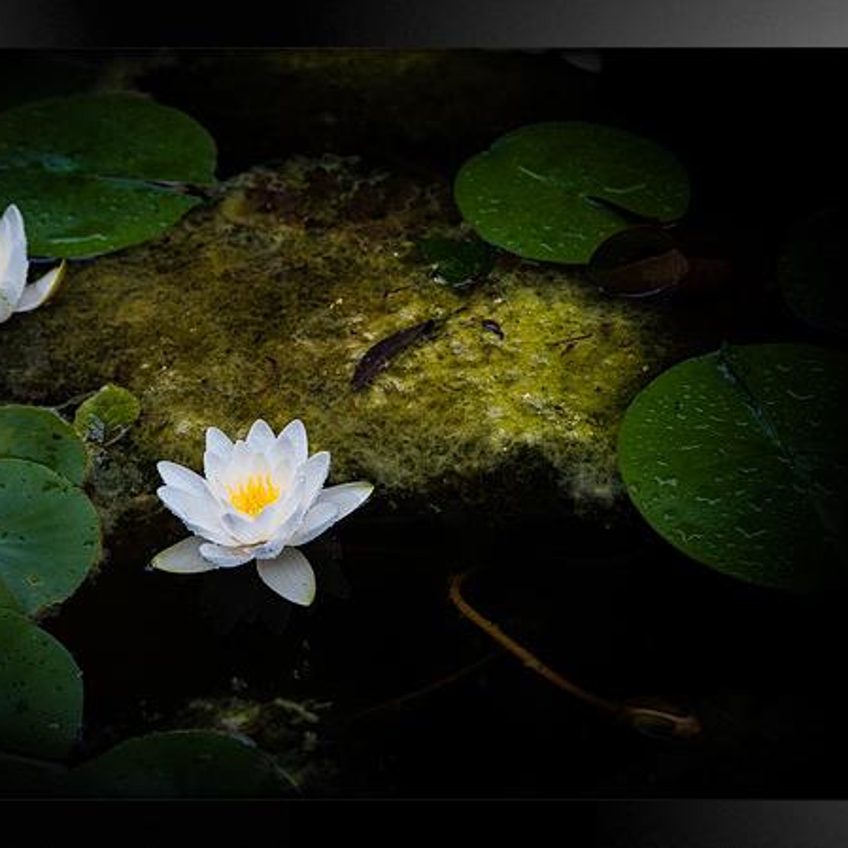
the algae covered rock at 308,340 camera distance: 1031 mm
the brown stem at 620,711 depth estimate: 838 mm
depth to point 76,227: 1106 mm
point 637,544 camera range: 908 mm
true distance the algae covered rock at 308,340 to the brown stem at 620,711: 309 mm
